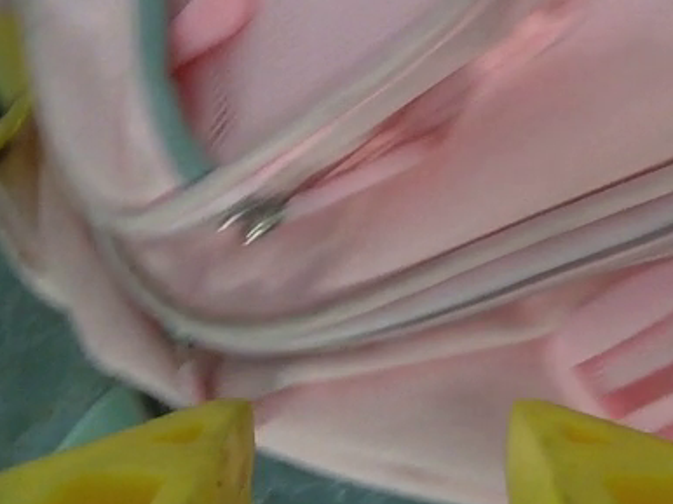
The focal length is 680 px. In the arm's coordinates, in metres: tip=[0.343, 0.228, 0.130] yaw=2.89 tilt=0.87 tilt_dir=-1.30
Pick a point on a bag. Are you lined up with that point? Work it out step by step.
Bag: at (468, 86)
Where the gripper would land if lowered straight down: (589, 396)
Gap right in the image: about 0.004 m
Gap up in the image: about 0.058 m
Image right, in the arm's axes = (cos(yaw), sin(yaw)) = (cos(2.89), sin(2.89)) = (-0.969, 0.249)
Image up, in the arm's axes = (-sin(yaw), cos(yaw)) = (-0.249, -0.969)
Move = gap right * image right + gap up * image up = 0.004 * (-0.969, 0.249) + 0.058 * (-0.249, -0.969) = (-0.018, -0.055) m
New position = tip + move = (0.343, 0.228) + (-0.018, -0.055) = (0.325, 0.173) m
Length of the move = sqrt((-0.018)^2 + (-0.055)^2) = 0.058 m
Lined up (within 0.02 m)? 0.058 >= 0.02, so no
